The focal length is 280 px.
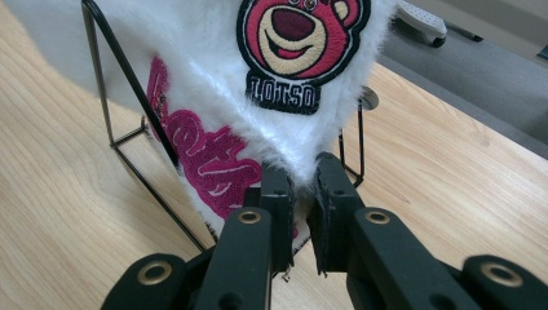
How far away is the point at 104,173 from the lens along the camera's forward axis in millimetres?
250

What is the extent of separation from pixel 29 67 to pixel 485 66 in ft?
6.369

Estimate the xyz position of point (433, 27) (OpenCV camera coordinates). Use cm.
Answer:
(87.2, -69.2, 151.8)

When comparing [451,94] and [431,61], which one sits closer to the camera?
[451,94]

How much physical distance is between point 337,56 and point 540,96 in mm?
1950

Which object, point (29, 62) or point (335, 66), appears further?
point (29, 62)

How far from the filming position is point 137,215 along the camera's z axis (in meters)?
0.233

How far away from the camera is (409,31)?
1.650 meters

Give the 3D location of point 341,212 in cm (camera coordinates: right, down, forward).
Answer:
(1.8, 1.5, 7.2)

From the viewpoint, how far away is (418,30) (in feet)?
5.487

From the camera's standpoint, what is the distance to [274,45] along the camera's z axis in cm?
8.4

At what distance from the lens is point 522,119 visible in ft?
4.343

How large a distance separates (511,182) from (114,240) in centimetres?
40.0

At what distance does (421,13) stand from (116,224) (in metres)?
1.841

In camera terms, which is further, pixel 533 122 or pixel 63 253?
pixel 533 122

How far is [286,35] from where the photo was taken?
3.26 inches

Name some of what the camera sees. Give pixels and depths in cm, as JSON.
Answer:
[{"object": "pink lettering", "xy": [207, 160], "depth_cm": 10.1}]

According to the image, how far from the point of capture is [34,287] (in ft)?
0.640
